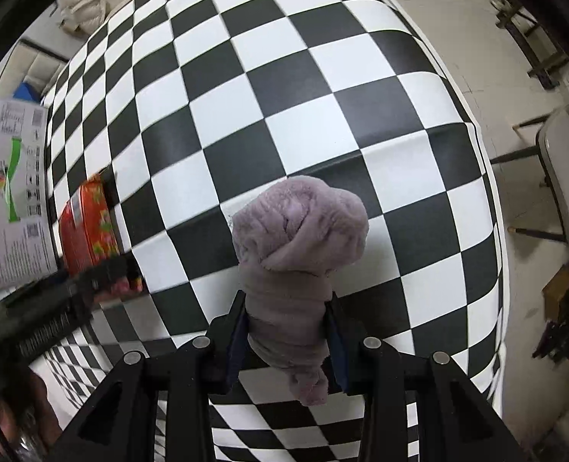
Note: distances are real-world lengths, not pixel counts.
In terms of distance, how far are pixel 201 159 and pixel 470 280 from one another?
19.2 centimetres

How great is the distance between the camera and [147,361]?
63 mm

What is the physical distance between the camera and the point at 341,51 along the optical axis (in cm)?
11.5

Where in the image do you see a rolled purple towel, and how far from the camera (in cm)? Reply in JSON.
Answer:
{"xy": [299, 238], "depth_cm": 8.5}

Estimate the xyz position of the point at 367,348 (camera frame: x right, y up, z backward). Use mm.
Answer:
(28, -40, -70)

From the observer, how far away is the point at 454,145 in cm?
11.0

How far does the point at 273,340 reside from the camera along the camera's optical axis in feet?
0.31

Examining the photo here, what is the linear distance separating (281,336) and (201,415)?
0.06 metres

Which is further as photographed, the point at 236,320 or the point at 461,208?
the point at 461,208

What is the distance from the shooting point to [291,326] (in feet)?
0.30

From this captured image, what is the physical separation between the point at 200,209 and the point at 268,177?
0.156 ft

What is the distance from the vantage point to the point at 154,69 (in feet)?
0.45

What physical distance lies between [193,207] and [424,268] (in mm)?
147

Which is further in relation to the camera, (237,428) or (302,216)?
(237,428)

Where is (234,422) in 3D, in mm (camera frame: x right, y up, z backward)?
(-47, -179, -163)

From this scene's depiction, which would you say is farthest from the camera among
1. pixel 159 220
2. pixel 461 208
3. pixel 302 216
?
pixel 159 220

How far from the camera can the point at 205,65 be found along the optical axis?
0.428ft

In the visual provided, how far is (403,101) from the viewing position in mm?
113
